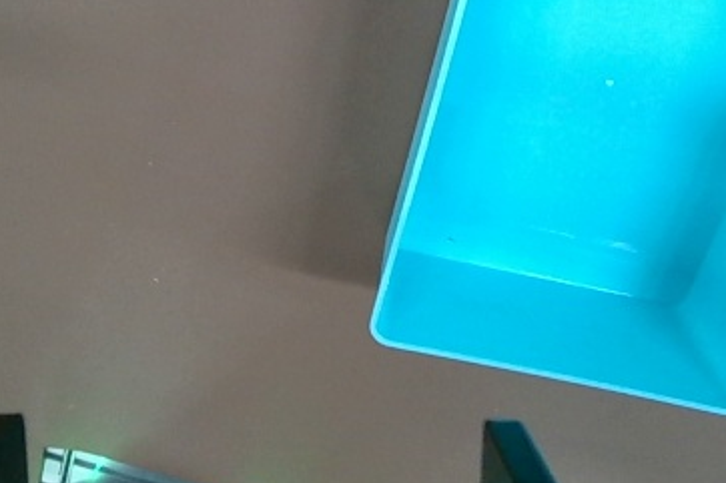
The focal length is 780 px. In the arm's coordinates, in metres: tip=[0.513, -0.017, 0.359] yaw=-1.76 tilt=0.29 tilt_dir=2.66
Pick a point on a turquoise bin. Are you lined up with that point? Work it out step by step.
Turquoise bin: pixel (690, 65)
Going straight down, the gripper lands at: (339, 25)
Error right in the picture ≈ 0.224 m
Error up in the picture ≈ -0.022 m
Picture right, in the arm's axes = (cos(yaw), sin(yaw)) = (cos(-1.76), sin(-1.76)) = (-0.188, -0.982)
Picture up, in the arm's axes = (-sin(yaw), cos(yaw)) = (0.982, -0.188)
Move = error right × picture right + error up × picture up = 0.224 × (-0.188, -0.982) + (-0.022) × (0.982, -0.188) = (-0.064, -0.216) m
Goal = tip + move = (0.513, -0.017) + (-0.064, -0.216) = (0.449, -0.233) m
Distance to move = √((-0.064)² + (-0.216)²) = 0.225 m
Lined up (within 0.02 m)? 0.225 ≥ 0.02, so no
